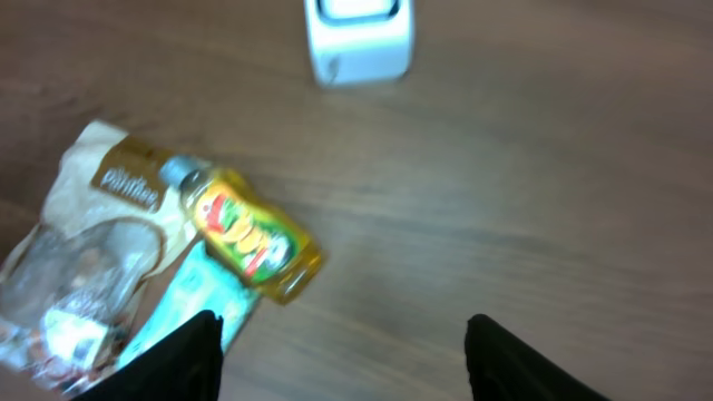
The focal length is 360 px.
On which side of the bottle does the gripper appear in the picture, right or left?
right
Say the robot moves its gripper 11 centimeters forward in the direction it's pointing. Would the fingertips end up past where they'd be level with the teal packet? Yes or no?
no
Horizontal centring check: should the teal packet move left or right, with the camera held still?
right
